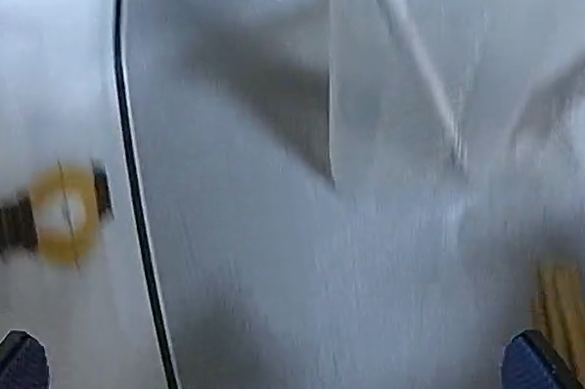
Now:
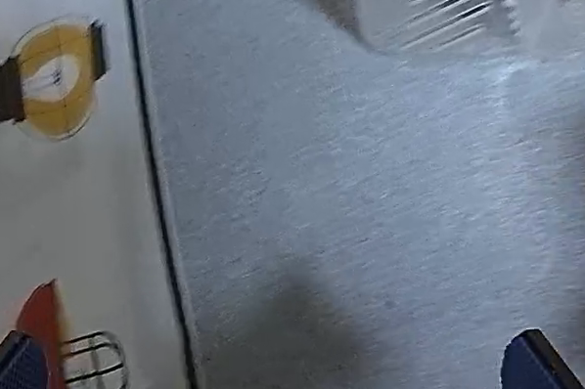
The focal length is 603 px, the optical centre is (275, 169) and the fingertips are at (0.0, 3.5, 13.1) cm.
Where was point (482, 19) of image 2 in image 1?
[437, 162]
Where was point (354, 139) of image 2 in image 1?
[326, 271]
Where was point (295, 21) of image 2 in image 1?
[274, 164]
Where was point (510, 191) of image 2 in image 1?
[460, 315]
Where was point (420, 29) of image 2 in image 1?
[382, 171]
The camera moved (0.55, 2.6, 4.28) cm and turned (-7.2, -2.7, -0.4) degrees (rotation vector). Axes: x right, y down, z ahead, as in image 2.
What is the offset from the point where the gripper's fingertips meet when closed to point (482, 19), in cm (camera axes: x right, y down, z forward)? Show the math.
In image 1: (437, 162)
Lens distortion: too large to triangulate
Depth by eye: about 22.6 cm
Right of the camera: about 8.3 cm
Down from the camera: about -6.0 cm
Offset = (right, down, depth) - fingertips = (8.3, -6.0, 22.6) - (0.0, 3.5, 13.1) = (8.3, -9.5, 9.5) cm
Between the fingers? no
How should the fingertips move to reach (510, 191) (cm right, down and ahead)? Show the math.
In image 1: (460, 315)
Lens distortion: too large to triangulate
Depth by eye: about 22.6 cm
Right of the camera: about 9.3 cm
Down from the camera: about 0.9 cm
Offset = (right, down, depth) - fingertips = (9.3, 0.9, 22.6) - (0.0, 3.5, 13.1) = (9.3, -2.6, 9.5) cm
Between the fingers? no
